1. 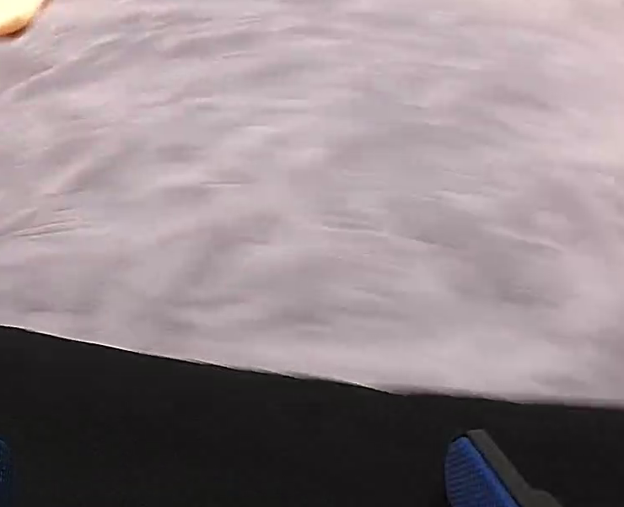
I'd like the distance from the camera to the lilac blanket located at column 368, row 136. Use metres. 0.247 metres
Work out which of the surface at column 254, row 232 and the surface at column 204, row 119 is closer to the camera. The surface at column 254, row 232
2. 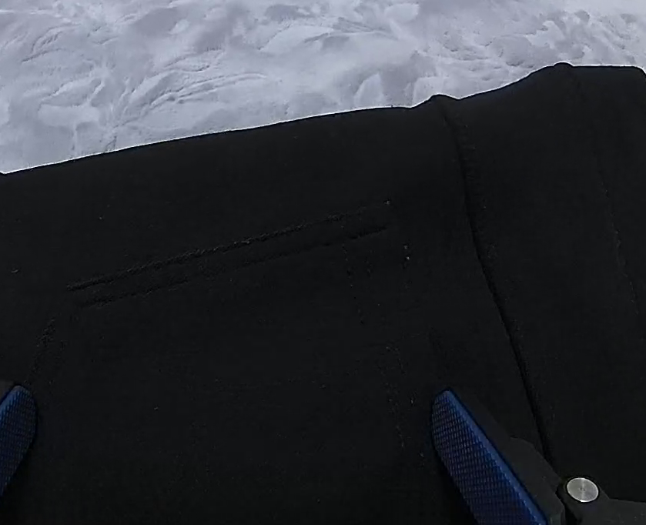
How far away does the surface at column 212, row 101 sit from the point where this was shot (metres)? 0.206 metres
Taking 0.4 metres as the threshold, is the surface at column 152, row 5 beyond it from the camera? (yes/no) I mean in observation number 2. No
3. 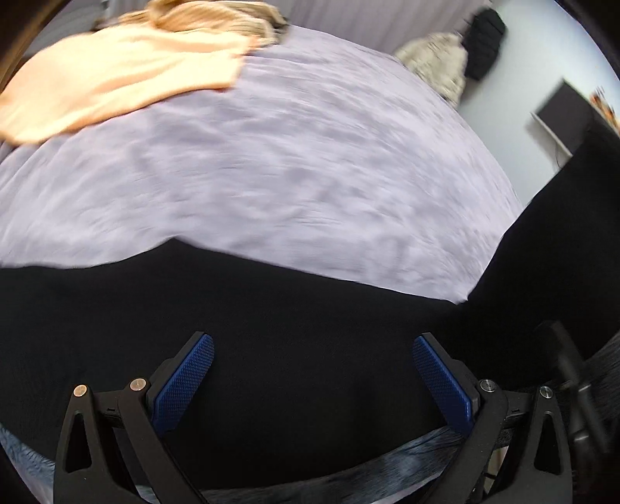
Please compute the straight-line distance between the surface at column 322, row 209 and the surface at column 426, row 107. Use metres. 0.673 metres
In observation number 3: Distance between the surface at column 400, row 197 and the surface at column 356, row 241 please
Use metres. 0.119 metres
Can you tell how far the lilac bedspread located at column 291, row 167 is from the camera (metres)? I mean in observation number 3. 0.259 metres
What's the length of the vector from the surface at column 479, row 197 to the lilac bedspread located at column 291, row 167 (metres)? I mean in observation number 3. 0.359 metres
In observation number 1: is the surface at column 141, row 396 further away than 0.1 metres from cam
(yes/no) Yes
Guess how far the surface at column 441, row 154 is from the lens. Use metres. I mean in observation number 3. 0.413 metres
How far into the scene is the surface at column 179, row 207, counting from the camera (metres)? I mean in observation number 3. 0.194 metres
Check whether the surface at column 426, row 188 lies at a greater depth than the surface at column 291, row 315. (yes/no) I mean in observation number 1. Yes
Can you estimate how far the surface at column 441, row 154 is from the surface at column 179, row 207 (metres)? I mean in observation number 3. 0.490 metres
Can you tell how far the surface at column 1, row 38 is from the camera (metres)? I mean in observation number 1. 0.374 metres
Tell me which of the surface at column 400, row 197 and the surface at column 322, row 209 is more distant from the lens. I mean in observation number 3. The surface at column 400, row 197
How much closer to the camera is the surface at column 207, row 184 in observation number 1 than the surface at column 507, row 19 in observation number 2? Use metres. 0.042 metres
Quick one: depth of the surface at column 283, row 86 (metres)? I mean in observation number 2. 0.215 metres
